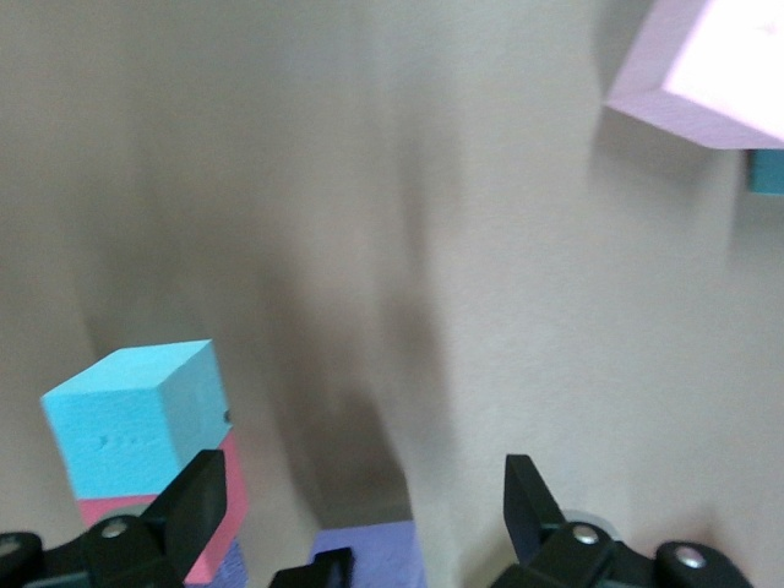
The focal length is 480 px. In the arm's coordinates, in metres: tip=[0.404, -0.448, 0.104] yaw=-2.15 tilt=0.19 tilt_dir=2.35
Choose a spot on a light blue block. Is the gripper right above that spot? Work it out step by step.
Light blue block: pixel (766, 178)
Going straight down, the gripper lands at: (385, 354)
Gap right in the image ≈ 0.189 m
Gap up in the image ≈ 0.095 m
Image right, in the arm's axes = (cos(yaw), sin(yaw)) = (cos(-2.15), sin(-2.15)) = (-0.547, -0.837)
Image up, in the arm's axes = (-sin(yaw), cos(yaw)) = (0.837, -0.547)
Move = gap right × image right + gap up × image up = 0.189 × (-0.547, -0.837) + 0.095 × (0.837, -0.547) = (-0.024, -0.210) m
New position = tip + move = (0.404, -0.448) + (-0.024, -0.210) = (0.380, -0.658) m
Length of the move = √((-0.024)² + (-0.210)²) = 0.211 m
Lined up (within 0.02 m)? 0.211 ≥ 0.02, so no
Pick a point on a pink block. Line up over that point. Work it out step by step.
Pink block: pixel (701, 76)
Going straight down, the gripper lands at: (385, 354)
Gap right in the image ≈ 0.123 m
Gap up in the image ≈ 0.133 m
Image right, in the arm's axes = (cos(yaw), sin(yaw)) = (cos(-2.15), sin(-2.15)) = (-0.547, -0.837)
Image up, in the arm's axes = (-sin(yaw), cos(yaw)) = (0.837, -0.547)
Move = gap right × image right + gap up × image up = 0.123 × (-0.547, -0.837) + 0.133 × (0.837, -0.547) = (0.044, -0.176) m
New position = tip + move = (0.404, -0.448) + (0.044, -0.176) = (0.448, -0.624) m
Length of the move = √(0.044² + (-0.176)²) = 0.181 m
Lined up before the move (within 0.02 m)? 0.181 ≥ 0.02, so no
